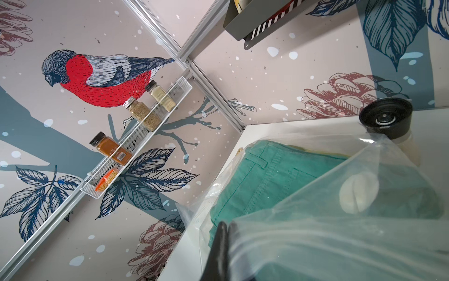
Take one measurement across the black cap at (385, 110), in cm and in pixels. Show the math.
Real span ≈ 6.3 cm
Opposite edges: (381, 133), (389, 97)
Span in pixels = √((389 − 381)² + (133 − 97)²) = 37 px
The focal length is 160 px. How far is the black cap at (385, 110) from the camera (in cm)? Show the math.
Depth = focal length × real span / span in pixels = 160 × 6.3 / 37 = 27.2 cm
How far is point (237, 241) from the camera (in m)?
0.081
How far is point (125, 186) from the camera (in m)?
0.583
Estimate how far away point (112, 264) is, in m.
0.559
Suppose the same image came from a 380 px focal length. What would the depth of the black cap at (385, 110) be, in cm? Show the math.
Depth = focal length × real span / span in pixels = 380 × 6.3 / 37 = 64.7 cm
